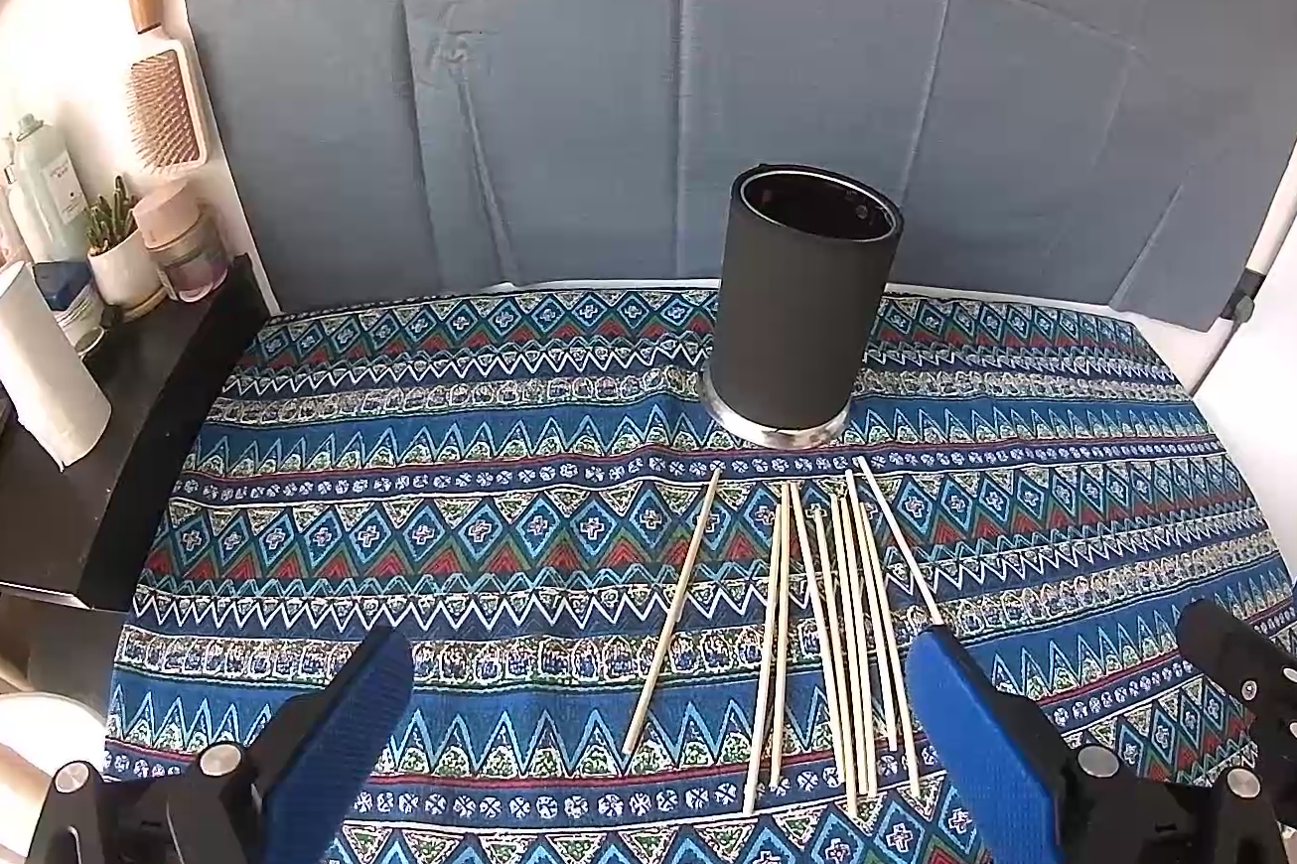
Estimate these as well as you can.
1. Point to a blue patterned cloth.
(461, 509)
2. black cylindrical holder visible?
yep
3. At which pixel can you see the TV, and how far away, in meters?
not found
